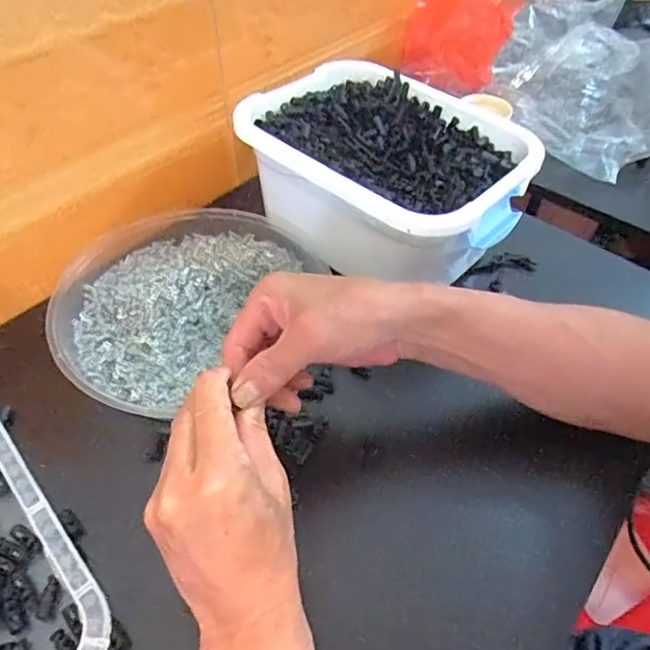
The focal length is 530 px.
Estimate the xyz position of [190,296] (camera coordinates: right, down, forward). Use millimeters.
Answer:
(-112, -24, 448)

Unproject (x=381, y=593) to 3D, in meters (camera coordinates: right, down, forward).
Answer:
(0.052, 0.247, 0.479)

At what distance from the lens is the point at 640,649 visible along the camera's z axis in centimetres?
44.5

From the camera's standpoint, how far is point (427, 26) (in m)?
0.694

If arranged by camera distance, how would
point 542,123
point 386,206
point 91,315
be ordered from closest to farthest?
point 386,206 → point 91,315 → point 542,123

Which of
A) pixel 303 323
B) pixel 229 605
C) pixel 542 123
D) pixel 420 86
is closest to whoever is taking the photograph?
pixel 229 605

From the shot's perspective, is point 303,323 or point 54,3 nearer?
point 303,323

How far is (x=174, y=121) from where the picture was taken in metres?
0.522

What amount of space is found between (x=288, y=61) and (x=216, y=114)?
0.377ft

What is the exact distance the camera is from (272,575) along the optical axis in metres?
0.274

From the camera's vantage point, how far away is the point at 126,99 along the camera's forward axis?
47.5 cm

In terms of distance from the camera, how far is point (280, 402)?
33.6 cm

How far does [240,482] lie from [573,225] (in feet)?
1.924

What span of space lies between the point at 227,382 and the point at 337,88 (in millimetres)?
365

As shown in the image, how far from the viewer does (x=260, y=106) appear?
51.8 cm

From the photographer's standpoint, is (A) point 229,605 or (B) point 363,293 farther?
(B) point 363,293

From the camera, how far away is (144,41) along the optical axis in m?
0.462

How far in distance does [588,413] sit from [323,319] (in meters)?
0.217

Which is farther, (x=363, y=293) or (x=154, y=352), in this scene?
(x=154, y=352)

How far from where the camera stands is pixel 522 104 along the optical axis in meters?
0.713

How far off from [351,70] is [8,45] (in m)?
0.310

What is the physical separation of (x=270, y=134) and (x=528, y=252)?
290mm

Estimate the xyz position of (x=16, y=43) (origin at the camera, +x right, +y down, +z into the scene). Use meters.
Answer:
(-0.214, -0.195, 0.386)
